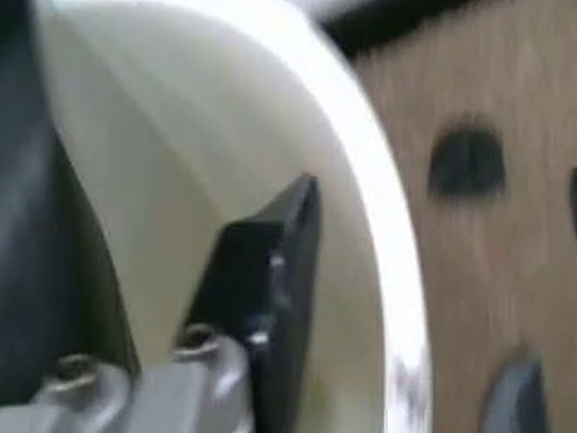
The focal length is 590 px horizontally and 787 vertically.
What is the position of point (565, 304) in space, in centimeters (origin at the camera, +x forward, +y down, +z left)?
(39.3, 4.7, -19.5)

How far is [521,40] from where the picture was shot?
489mm

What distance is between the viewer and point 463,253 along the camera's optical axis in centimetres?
43.5

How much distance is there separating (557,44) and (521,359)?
0.706 ft

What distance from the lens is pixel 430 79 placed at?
505 millimetres

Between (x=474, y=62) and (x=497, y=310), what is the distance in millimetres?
175

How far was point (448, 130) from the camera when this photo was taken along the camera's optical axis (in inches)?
18.86

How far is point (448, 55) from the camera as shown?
509 mm

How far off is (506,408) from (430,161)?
0.536 feet

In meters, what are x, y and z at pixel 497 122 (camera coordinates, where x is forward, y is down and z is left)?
(0.466, -0.058, -0.172)

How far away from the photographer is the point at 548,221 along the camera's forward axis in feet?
1.377

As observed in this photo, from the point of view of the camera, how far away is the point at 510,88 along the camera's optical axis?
47.4 centimetres

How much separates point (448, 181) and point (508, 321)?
10.1cm

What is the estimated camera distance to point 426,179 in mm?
470

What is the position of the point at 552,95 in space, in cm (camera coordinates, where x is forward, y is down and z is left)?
(45.8, -7.5, -21.7)

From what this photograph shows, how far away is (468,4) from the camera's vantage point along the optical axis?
50.7 cm
